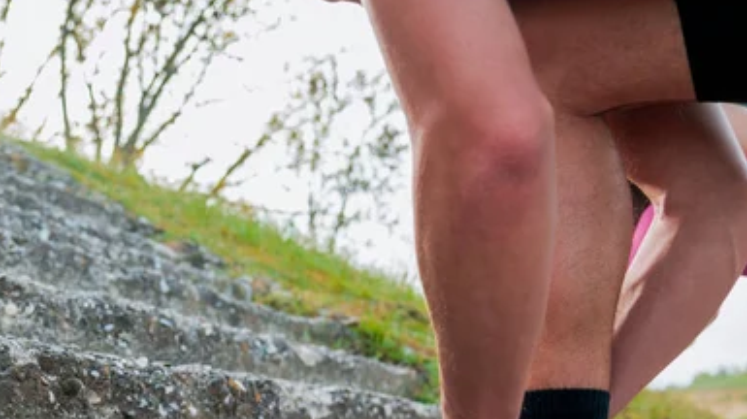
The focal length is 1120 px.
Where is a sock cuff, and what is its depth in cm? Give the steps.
Position in the image: (567, 402)
Edge pixels: (522, 402), (610, 402)
Size in pixels = 610 - 522 = 88 px
True size: about 8.3 cm
Distance from the camera = focal length * true size / size in pixels = 1120 * 8.3 / 88 = 105.6 cm
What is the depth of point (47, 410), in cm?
117.6
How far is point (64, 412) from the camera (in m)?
1.193
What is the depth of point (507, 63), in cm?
87.5
